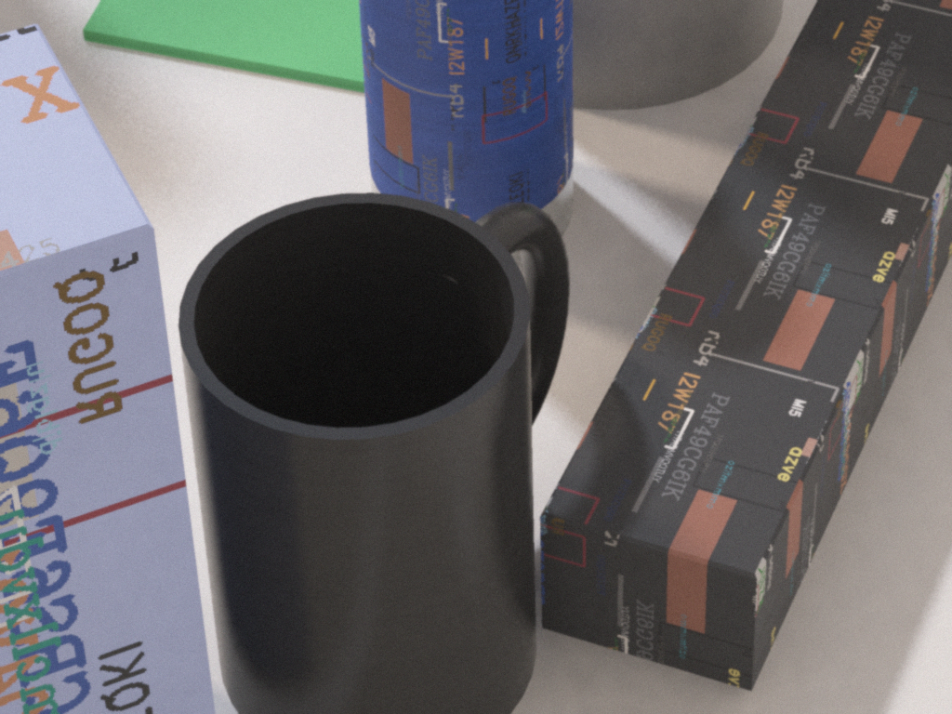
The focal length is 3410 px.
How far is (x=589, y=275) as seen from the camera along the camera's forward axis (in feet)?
2.643

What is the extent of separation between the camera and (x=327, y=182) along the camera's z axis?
83.1cm

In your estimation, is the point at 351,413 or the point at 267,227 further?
the point at 351,413

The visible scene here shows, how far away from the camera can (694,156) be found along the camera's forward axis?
2.737 feet

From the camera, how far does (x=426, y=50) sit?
2.492 feet

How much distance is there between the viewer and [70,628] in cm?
62.9

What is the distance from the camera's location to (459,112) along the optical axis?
77.0 centimetres

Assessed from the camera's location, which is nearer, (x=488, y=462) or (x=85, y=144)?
(x=85, y=144)

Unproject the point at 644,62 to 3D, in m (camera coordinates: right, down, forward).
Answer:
(0.041, -0.072, 0.837)

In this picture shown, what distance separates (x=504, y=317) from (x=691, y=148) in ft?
0.578

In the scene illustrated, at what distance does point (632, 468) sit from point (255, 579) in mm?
88

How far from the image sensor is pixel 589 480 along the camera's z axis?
709 mm

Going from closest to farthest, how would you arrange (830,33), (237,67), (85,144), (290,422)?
(85,144)
(290,422)
(830,33)
(237,67)

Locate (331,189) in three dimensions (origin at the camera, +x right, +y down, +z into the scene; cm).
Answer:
(-3.5, -4.1, 82.9)

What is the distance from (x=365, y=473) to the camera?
0.639m

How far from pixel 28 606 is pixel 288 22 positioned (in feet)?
0.926

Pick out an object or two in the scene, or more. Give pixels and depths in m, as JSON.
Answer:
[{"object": "mug", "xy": [381, 512], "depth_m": 0.647}]

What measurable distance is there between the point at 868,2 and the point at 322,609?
0.772 ft
